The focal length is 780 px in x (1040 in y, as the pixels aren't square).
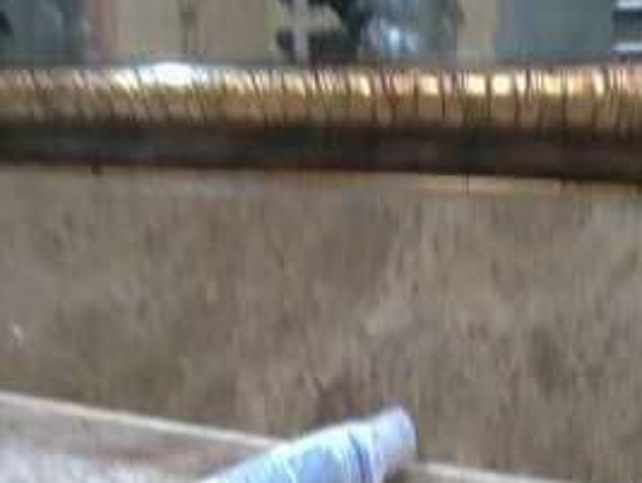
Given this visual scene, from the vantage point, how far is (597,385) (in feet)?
1.389

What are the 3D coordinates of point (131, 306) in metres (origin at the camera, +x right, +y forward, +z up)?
(-0.126, 0.522, -0.033)

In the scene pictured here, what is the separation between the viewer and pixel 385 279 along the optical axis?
18.09 inches

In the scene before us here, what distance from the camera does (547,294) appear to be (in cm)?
42.7

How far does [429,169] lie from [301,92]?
0.261 feet

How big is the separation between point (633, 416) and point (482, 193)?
12.4 centimetres

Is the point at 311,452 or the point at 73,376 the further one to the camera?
the point at 73,376

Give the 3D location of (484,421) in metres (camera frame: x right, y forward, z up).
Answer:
(0.095, 0.449, -0.079)

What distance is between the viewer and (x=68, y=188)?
52.6cm

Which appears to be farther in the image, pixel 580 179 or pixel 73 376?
pixel 73 376

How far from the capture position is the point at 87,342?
0.538 metres

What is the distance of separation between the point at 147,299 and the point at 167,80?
0.365 ft

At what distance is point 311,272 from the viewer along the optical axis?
18.71 inches

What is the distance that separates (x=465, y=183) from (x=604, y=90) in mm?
83

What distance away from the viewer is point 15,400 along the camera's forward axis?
1.856ft

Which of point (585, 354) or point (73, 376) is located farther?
point (73, 376)

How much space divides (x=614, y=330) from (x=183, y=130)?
267 millimetres

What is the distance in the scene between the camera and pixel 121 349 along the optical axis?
1.738 feet

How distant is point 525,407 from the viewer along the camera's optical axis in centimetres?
43.9

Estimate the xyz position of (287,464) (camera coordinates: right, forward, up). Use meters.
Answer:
(-0.017, 0.390, -0.084)

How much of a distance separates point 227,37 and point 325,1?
3.930ft
